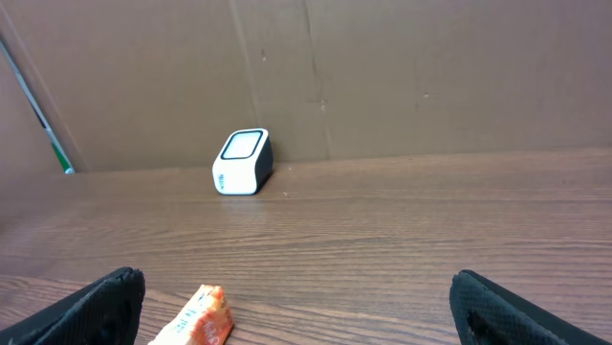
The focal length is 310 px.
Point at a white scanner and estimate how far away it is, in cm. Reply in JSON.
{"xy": [242, 160], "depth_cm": 56.3}
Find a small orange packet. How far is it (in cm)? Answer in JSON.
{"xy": [204, 317], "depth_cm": 27.2}
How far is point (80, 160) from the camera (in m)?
0.919
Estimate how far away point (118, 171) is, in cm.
87.9
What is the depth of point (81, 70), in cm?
76.3
